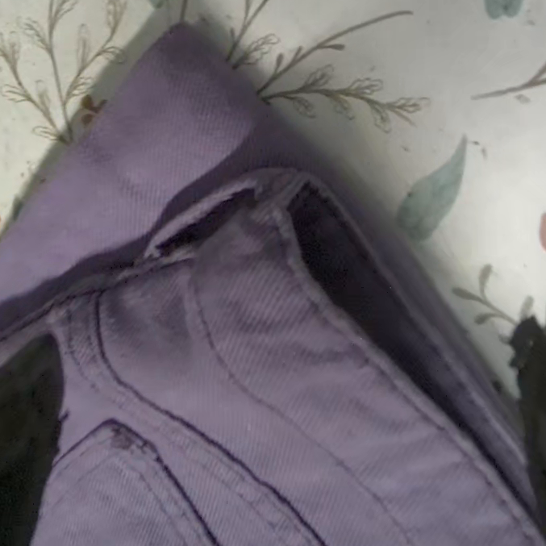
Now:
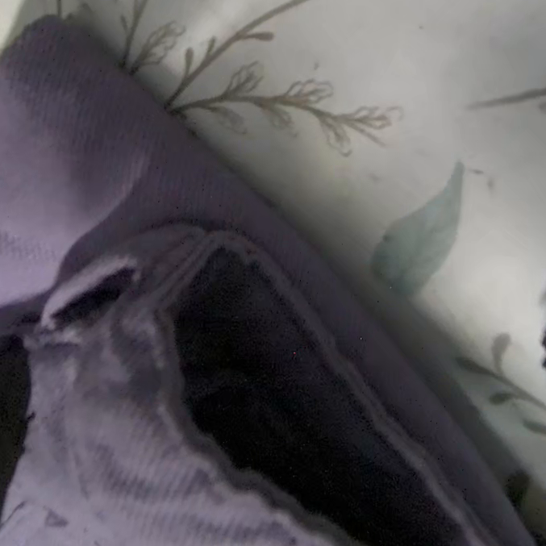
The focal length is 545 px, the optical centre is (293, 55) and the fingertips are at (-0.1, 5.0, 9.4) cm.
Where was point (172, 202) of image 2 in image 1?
[268, 154]
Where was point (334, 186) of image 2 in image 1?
[375, 155]
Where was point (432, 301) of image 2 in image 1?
[439, 242]
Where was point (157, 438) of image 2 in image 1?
[286, 280]
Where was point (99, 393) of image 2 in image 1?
[232, 265]
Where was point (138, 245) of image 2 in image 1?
[251, 175]
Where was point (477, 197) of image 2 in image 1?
[475, 160]
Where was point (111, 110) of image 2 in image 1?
[230, 88]
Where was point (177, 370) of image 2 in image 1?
[296, 242]
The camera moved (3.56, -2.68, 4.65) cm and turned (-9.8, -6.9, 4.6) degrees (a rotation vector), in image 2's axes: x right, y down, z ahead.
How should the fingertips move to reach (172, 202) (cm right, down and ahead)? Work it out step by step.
In image 1: (268, 154)
Lens distortion: small
Without the rotation = (268, 154) rotated by (9.8, 6.9, -4.6) degrees = (338, 59)
Shift in x = 338 - 172 = 166 px
Pixels from centre = 338 - 293 = 45 px
Depth = (focal length × move right - pixels from centre × move ahead) / shift = (545 × 3.56 - 45 × 4.65) / 166 = (1940.2 - 209.25) / 166 = 1730.95 / 166 = 10.4 cm
Right of the camera ≈ -2.3 cm
Down from the camera ≈ 2.6 cm
From the fingertips = (right, down, depth) - fingertips = (-2.3, 2.6, 10.4) - (-0.1, 5.0, 9.4) = (-2.2, -2.4, 1.0) cm
If I closed now, would that point be between the fingertips? no
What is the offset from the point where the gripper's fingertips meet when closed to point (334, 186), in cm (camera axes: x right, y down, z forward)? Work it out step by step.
In image 1: (375, 155)
Lens distortion: small
Without the rotation = (375, 155) rotated by (9.8, 6.9, -4.6) degrees = (446, 52)
Shift in y = 52 - 186 = -134 px
Pixels from centre = 52 - 55 = -3 px
Depth = (focal length × move down - pixels from centre × move ahead) / shift = (545 × (-2.68) - (-3) × 4.65) / (-134) = (-1460.6 - (-13.95)) / (-134) = -1446.65 / (-134) = 10.8 cm
Right of the camera ≈ 0.8 cm
Down from the camera ≈ 2.4 cm
From the fingertips = (right, down, depth) - fingertips = (0.8, 2.4, 10.8) - (-0.1, 5.0, 9.4) = (0.9, -2.6, 1.4) cm
If I closed now, would that point be between the fingertips? no
